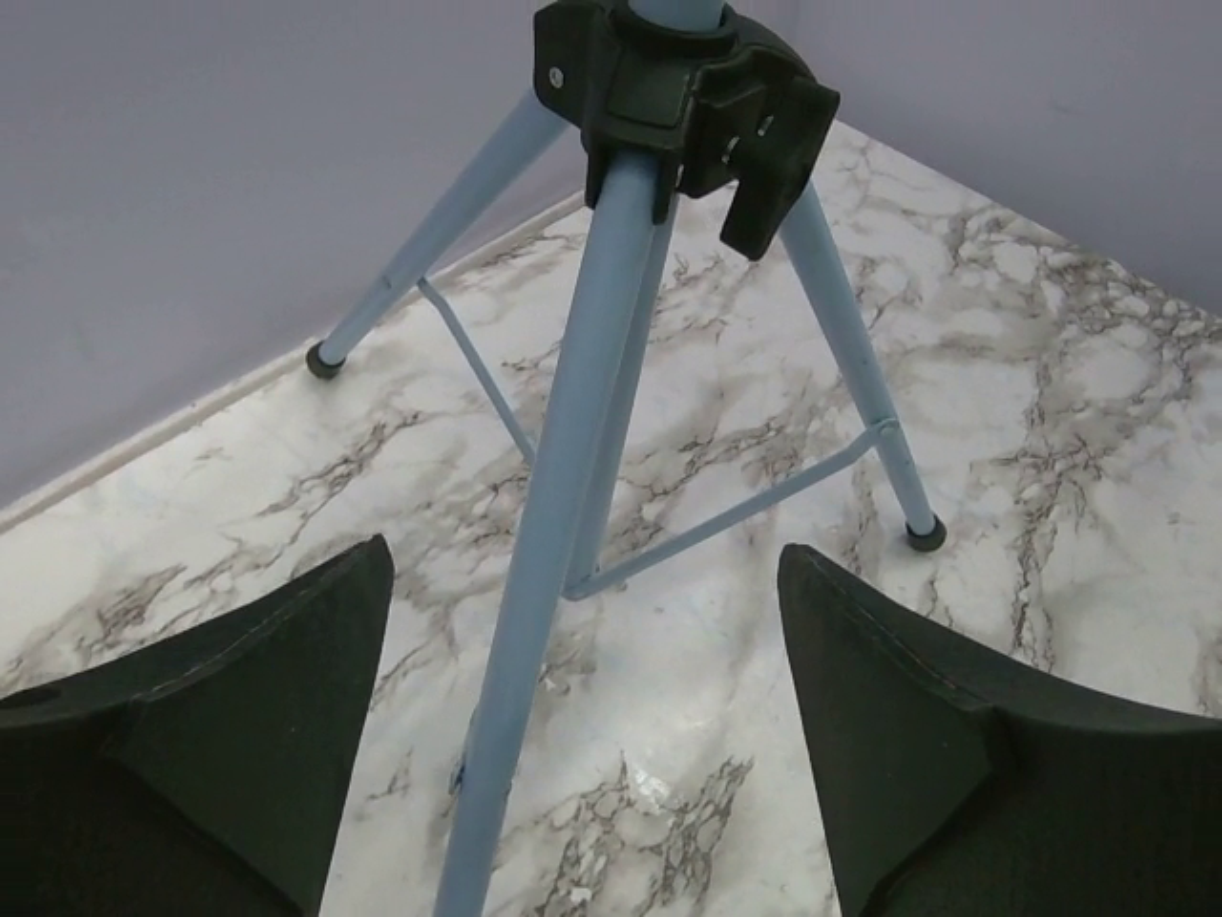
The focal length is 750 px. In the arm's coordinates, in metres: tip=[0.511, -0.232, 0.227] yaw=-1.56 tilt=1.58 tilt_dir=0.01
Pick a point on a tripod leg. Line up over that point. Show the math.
Tripod leg: at (621, 234)
Where the gripper would land: (544, 834)
Gap right in the image ≈ 0.003 m
Gap up in the image ≈ 0.051 m
Image right, in the arm's axes = (cos(yaw), sin(yaw)) = (cos(-1.56), sin(-1.56)) = (0.011, -1.000)
Image up, in the arm's axes = (-sin(yaw), cos(yaw)) = (1.000, 0.011)
Move = gap right × image right + gap up × image up = 0.003 × (0.011, -1.000) + 0.051 × (1.000, 0.011) = (0.051, -0.002) m
Goal = tip + move = (0.511, -0.232) + (0.051, -0.002) = (0.562, -0.234) m
Length of the move = √(0.051² + (-0.002)²) = 0.051 m
Lined up already (within 0.02 m)? 0.051 ≥ 0.02, so no
